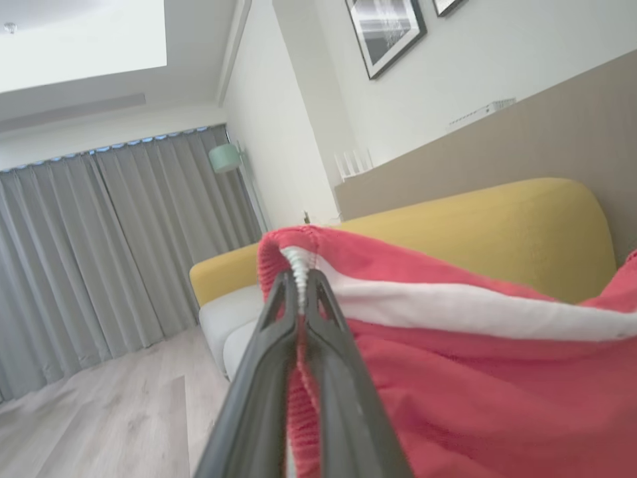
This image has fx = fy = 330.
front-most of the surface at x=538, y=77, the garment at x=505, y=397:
garment at x=505, y=397
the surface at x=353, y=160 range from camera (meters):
2.05
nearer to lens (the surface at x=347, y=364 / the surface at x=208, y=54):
surface at x=347, y=364
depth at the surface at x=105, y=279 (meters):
3.01
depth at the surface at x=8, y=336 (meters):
2.65
